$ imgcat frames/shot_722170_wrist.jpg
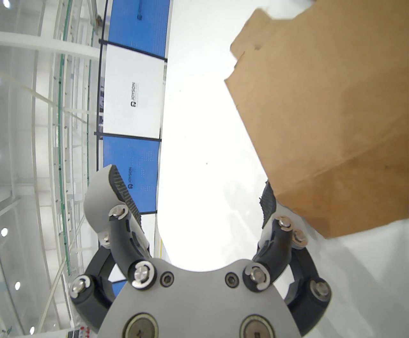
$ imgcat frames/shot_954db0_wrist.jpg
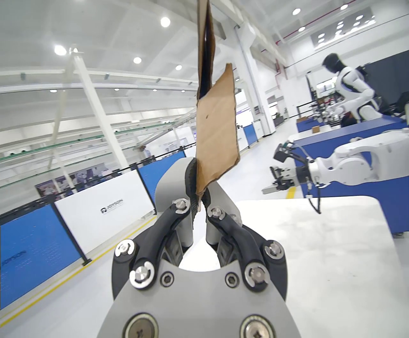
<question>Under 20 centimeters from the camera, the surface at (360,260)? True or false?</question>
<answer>false</answer>
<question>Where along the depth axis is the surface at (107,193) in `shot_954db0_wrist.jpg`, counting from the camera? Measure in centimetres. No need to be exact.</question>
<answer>roughly 245 centimeters</answer>
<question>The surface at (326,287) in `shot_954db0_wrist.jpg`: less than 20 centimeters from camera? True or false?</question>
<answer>false</answer>
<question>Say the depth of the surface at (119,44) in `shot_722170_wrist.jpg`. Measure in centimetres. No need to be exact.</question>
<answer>roughly 219 centimeters</answer>
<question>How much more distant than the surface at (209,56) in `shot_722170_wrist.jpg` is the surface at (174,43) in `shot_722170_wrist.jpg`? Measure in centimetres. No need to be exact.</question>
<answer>roughly 15 centimeters</answer>
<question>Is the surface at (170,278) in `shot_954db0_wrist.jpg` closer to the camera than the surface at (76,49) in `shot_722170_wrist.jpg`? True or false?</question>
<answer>true</answer>
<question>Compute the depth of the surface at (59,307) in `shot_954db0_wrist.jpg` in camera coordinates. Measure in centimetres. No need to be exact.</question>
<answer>roughly 133 centimeters</answer>
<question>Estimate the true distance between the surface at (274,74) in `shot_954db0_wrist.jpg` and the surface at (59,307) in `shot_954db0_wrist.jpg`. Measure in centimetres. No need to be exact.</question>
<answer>roughly 908 centimeters</answer>
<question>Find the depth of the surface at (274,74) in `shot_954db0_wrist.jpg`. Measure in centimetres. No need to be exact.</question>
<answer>roughly 659 centimeters</answer>
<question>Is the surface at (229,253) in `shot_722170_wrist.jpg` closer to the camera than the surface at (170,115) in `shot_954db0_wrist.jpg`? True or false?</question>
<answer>true</answer>
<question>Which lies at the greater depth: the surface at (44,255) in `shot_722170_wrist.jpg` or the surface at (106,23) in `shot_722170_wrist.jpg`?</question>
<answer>the surface at (44,255) in `shot_722170_wrist.jpg`</answer>
